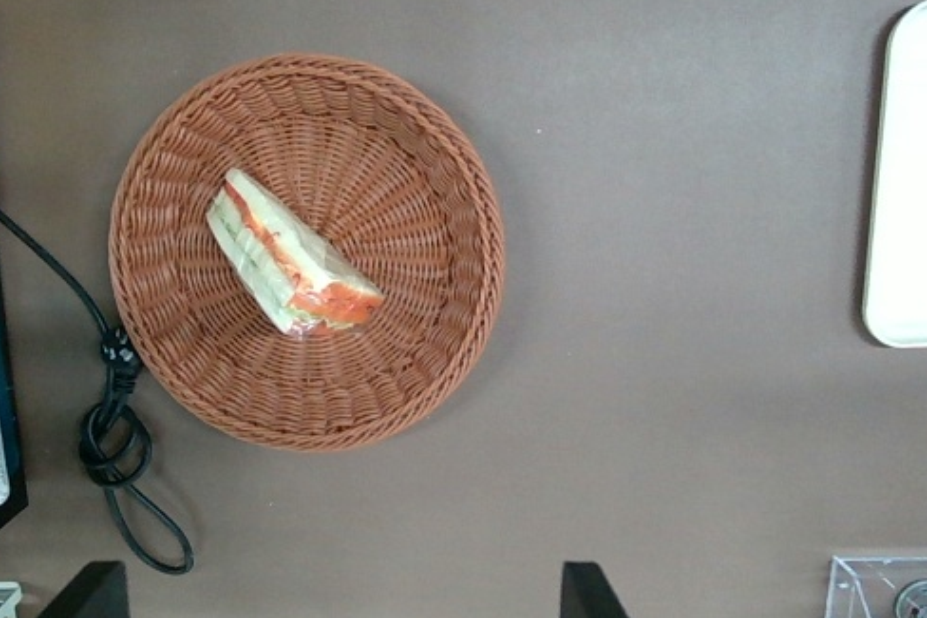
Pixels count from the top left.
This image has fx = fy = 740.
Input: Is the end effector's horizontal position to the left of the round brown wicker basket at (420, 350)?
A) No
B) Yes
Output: B)
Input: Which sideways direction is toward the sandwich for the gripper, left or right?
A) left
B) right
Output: A)
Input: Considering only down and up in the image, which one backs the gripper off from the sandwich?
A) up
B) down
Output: B)
